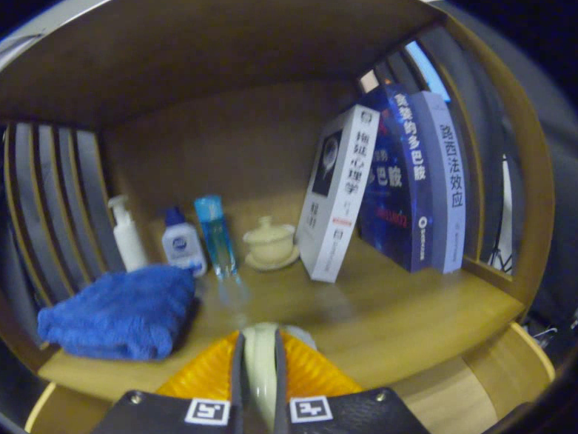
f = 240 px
Q1. Depth to the wooden shelf seen at (411, 315), please. I need it in cm. Just the number.
A1. 19.9

Q2. What depth does the camera see point (428, 369) at (cm)? Just the number.
A2. 12.4

Q3. How far does the camera sit from point (117, 304) (cm)? Just the number.
A3. 17.6

Q4. The white pump bottle seen at (128, 234) — depth (cm)? Just the number.
A4. 34.4

